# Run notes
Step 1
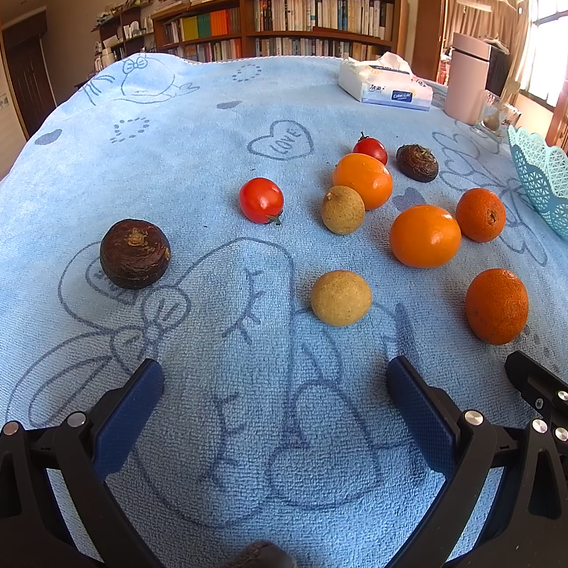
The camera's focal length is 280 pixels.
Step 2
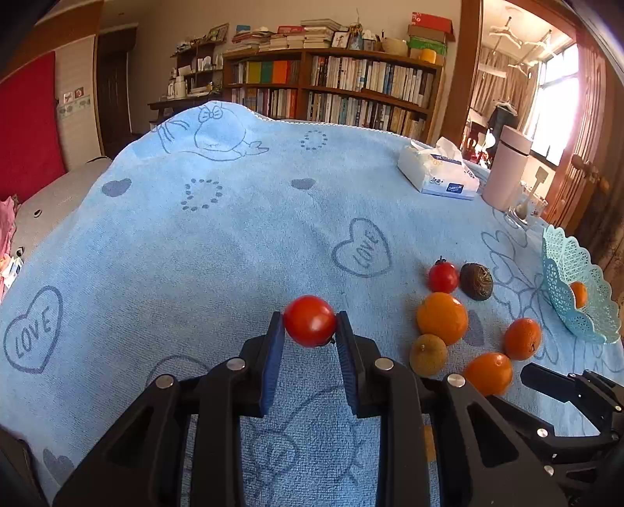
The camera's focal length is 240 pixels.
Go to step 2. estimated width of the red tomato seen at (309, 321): 2.5 cm.
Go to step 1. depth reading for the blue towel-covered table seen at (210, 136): 23.5 cm.
